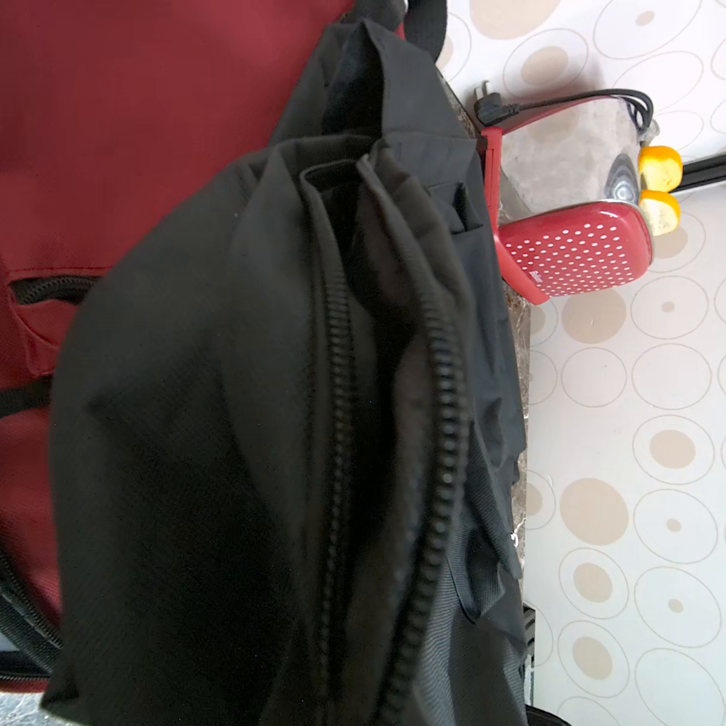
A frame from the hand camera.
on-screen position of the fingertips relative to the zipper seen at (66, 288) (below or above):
below
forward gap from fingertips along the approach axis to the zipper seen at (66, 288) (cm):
9.5
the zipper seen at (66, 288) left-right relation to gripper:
left
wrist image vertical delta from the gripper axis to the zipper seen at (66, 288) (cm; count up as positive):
3.9
